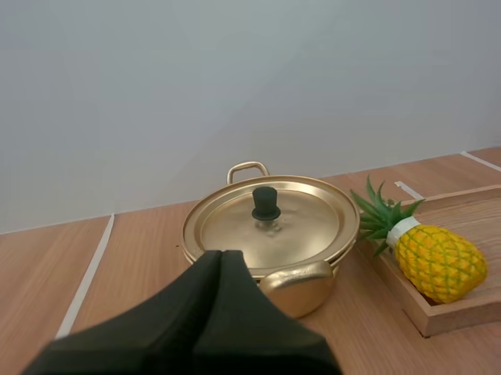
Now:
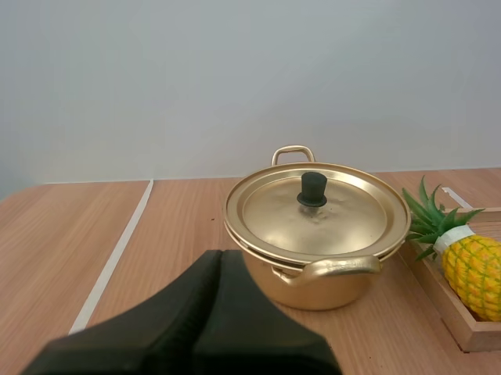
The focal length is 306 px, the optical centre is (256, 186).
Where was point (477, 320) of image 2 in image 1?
[431, 305]
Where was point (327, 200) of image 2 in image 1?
[281, 211]
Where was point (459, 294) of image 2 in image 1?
[414, 282]
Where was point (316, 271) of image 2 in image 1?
[271, 284]
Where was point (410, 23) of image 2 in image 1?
[340, 35]
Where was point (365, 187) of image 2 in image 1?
[317, 193]
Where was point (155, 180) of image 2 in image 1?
[116, 214]
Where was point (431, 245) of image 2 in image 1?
[384, 240]
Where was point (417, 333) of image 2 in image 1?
[382, 327]
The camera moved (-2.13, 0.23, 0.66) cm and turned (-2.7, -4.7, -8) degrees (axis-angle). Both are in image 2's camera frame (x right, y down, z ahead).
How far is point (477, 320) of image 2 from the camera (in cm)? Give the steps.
Same point in image 1: (431, 305)
Lens distortion: small
Without the rotation = (431, 305) rotated by (2.7, 4.7, 8) degrees = (444, 320)
Parallax in x = 444 - 477 = -33 px
Pixels from centre = 444 - 256 = 188 px
Depth = (focal length · move right - pixels from centre · move ahead) / parallax = (306 · (-2.13) - 188 · 0.66) / (-33) = (-651.78 - 124.08) / (-33) = -775.86 / (-33) = 23.5 cm
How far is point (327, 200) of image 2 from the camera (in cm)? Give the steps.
Same point in image 1: (281, 211)
Lens distortion: small
Without the rotation = (281, 211) rotated by (2.7, 4.7, 8) degrees = (304, 202)
Parallax in x = 304 - 327 = -23 px
Pixels from centre = 304 - 256 = 48 px
Depth = (focal length · move right - pixels from centre · move ahead) / parallax = (306 · (-2.13) - 48 · 0.66) / (-23) = (-651.78 - 31.68) / (-23) = -683.46 / (-23) = 29.7 cm
